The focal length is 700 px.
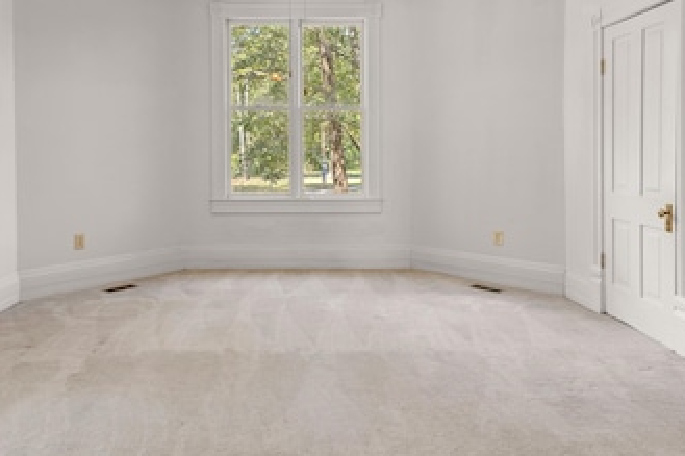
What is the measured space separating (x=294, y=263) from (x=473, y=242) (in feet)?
5.50

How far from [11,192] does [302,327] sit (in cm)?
251

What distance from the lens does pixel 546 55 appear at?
571 centimetres

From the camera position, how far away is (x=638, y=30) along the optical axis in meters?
4.45

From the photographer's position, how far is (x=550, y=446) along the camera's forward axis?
9.39 feet

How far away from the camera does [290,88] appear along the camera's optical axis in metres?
6.69

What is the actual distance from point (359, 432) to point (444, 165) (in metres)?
3.91

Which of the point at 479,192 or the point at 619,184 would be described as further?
the point at 479,192

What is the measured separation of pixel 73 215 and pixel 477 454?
4.11 m

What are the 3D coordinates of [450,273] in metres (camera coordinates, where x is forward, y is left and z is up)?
(6.53, -0.97, -0.40)

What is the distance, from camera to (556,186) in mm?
5738

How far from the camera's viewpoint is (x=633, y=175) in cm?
463

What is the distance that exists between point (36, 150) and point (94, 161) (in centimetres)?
52

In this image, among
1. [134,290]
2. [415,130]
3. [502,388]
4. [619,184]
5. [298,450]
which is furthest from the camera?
[415,130]

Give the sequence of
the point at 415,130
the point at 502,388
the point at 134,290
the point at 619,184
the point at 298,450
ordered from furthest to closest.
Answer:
the point at 415,130 > the point at 134,290 > the point at 619,184 > the point at 502,388 > the point at 298,450

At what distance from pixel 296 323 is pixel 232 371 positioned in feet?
3.47

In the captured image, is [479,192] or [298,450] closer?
[298,450]

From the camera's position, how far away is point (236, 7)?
6430 millimetres

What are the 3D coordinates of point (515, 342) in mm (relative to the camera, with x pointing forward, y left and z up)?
(4360, -1018, -667)

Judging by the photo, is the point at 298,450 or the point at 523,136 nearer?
the point at 298,450

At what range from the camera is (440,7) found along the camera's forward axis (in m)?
6.39

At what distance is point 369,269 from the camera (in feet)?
22.1

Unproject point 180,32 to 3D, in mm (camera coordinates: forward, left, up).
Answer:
(6363, 1527, 1838)
